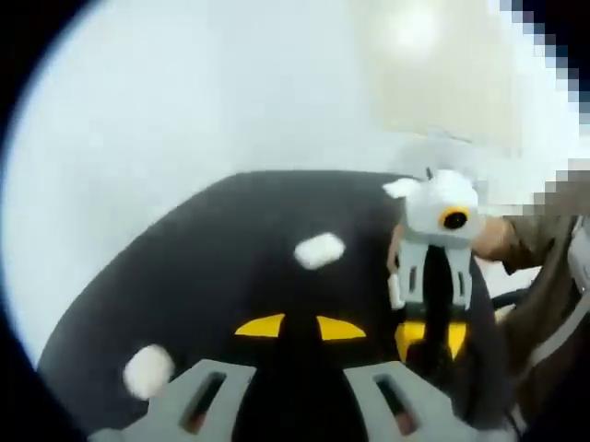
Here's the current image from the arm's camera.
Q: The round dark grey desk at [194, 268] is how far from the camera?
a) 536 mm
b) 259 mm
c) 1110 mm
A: b
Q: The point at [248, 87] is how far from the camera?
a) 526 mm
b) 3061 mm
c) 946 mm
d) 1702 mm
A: a
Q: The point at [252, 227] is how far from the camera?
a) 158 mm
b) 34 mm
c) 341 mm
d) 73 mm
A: c
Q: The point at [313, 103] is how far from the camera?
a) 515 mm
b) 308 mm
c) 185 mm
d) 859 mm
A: a
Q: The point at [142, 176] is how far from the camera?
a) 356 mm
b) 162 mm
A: a
